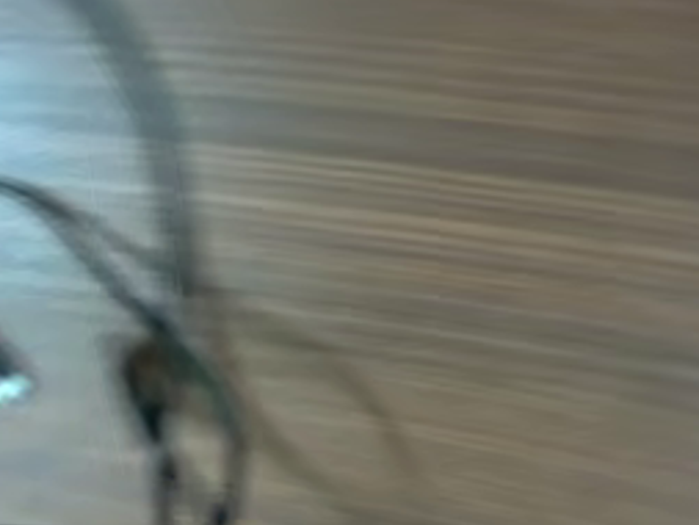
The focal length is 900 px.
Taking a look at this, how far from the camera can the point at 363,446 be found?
9.50 inches

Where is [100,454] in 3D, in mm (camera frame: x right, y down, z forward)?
(-72, 55, 251)

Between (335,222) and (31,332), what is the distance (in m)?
0.095

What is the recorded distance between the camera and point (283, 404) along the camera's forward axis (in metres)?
0.244

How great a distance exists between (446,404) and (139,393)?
85mm

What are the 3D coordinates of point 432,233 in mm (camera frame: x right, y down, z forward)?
(21, -8, 238)

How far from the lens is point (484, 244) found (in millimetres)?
237

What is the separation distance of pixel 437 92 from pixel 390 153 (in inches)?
0.78

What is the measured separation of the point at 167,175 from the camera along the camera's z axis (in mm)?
247

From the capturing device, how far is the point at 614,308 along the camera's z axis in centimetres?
23.3

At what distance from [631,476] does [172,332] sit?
12.5 centimetres

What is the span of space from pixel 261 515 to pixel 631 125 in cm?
14.1

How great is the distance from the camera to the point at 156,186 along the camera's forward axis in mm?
248

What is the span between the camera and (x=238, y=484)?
24.6 cm

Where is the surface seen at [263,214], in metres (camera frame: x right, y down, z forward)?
(-0.024, -0.013, 0.244)

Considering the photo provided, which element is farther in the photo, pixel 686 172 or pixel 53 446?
pixel 53 446

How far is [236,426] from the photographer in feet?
0.806

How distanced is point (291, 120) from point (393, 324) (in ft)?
0.201

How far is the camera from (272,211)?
0.244 metres
